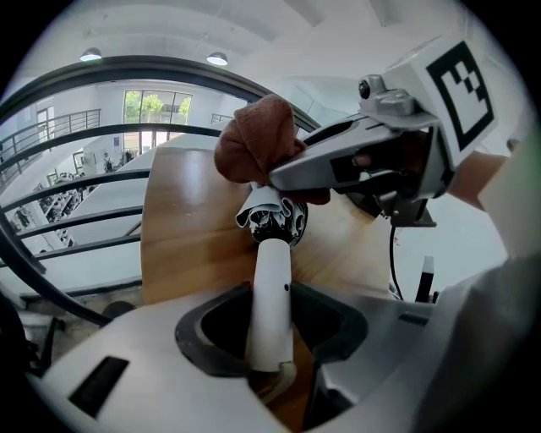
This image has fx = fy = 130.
| the white handle at pixel (273, 287) camera depth | 0.09m |
| the spot at pixel (199, 243) camera depth | 0.12m |
| the spot at pixel (351, 287) z-depth | 0.15m |
| range to the spot at pixel (234, 268) | 0.12m |
| est. distance the spot at pixel (293, 225) to the bunched black-and-white canopy at pixel (273, 217) | 0.02m |
| distance the spot at pixel (351, 287) to the white handle at pixel (273, 287) | 0.13m |
| the bunched black-and-white canopy at pixel (273, 217) depth from viewpoint | 0.12m |
